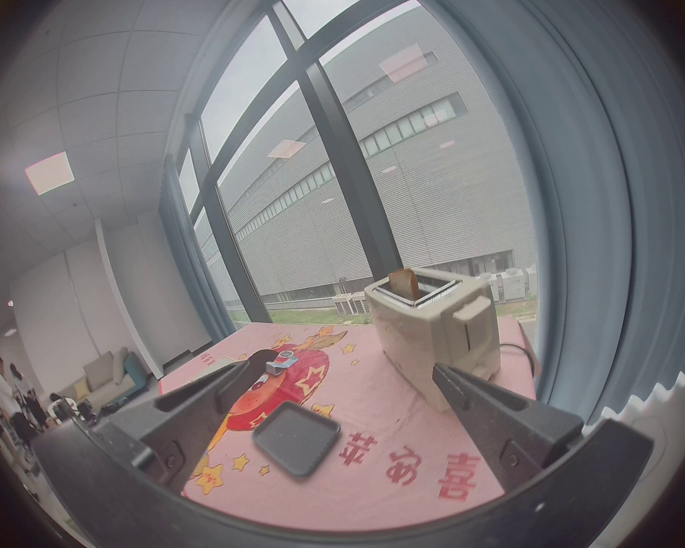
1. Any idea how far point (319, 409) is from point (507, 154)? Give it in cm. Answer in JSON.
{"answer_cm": 78.3}
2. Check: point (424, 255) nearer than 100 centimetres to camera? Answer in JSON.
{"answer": true}
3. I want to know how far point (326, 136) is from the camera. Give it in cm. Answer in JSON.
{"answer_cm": 66.5}
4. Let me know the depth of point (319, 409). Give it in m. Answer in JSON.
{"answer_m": 0.320}
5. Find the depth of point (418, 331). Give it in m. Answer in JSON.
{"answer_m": 0.227}
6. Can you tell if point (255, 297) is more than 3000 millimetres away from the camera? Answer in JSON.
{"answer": false}
